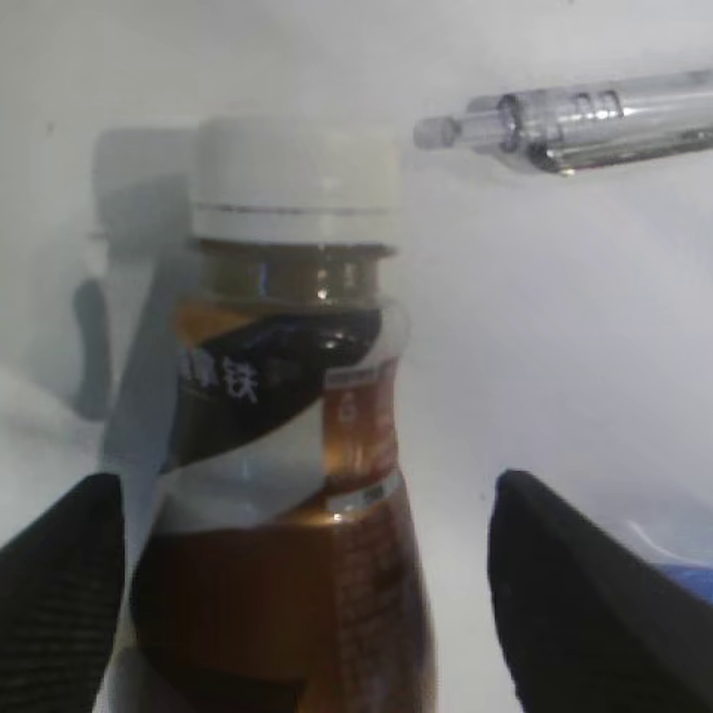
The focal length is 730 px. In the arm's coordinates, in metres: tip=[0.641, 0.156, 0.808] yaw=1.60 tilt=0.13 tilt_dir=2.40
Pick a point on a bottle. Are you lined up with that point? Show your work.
Bottle: at (280, 600)
Where the gripper would land: (308, 525)
Offset right in the picture ≈ -0.006 m
Offset up in the picture ≈ -0.001 m
Picture right, in the arm's axes = (cos(yaw), sin(yaw)) = (cos(1.60), sin(1.60)) = (-0.029, 1.000)
Picture up, in the arm's axes = (-sin(yaw), cos(yaw)) = (-1.000, -0.029)
Move = offset right * picture right + offset up * picture up = -0.006 * (-0.029, 1.000) + (-0.001) * (-1.000, -0.029) = (0.001, -0.006) m
Goal = tip + move = (0.641, 0.156) + (0.001, -0.006) = (0.642, 0.150) m
Length of the move = sqrt(0.001^2 + (-0.006)^2) = 0.006 m
Lined up (within 0.02 m)? 0.006 < 0.02, so yes
